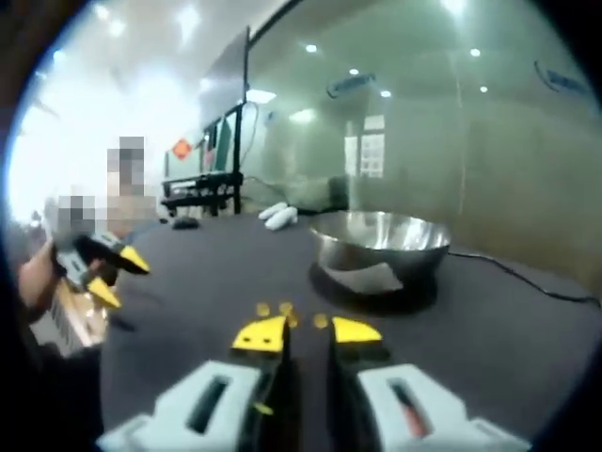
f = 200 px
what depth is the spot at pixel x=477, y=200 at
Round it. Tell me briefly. Looks like 36 centimetres.
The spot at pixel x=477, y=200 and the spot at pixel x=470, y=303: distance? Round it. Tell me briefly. That's roughly 31 centimetres.
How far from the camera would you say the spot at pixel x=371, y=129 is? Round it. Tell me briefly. Approximately 59 centimetres.
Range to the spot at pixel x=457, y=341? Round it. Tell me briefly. 14 centimetres or so.
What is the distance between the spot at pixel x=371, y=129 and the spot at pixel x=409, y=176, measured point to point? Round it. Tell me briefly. ~21 centimetres
